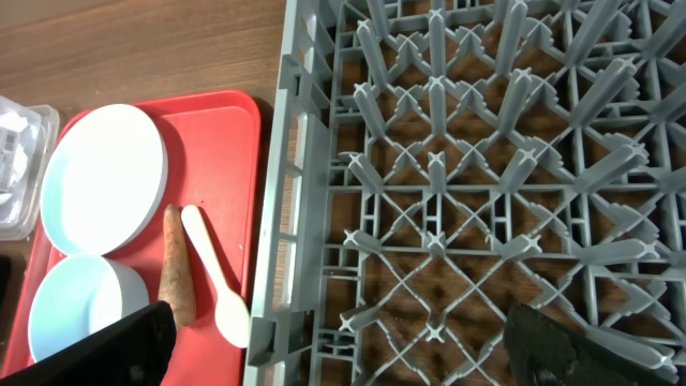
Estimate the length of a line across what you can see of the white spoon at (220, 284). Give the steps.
Real span ~ 15.0 cm
Endpoints: (194, 206), (242, 348)
Span in pixels = sqrt((242 - 194)**2 + (348 - 206)**2) = 150 px
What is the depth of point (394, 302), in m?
0.290
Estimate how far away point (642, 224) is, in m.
0.232
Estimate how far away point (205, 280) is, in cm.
34.6
